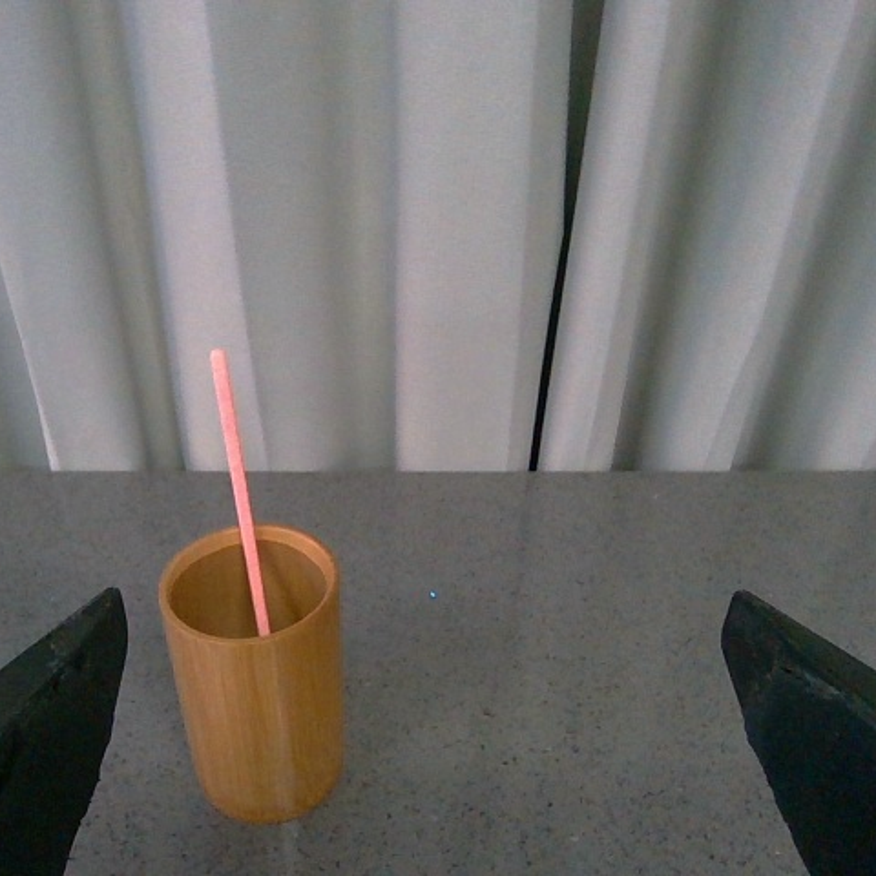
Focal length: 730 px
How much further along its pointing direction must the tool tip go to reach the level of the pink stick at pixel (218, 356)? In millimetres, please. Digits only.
249
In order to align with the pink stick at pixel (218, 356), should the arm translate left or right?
left
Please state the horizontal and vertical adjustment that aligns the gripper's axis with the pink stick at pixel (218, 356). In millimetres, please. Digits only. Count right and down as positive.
-73, 68
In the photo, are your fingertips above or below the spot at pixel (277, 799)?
above
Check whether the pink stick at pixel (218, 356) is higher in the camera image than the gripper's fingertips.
yes
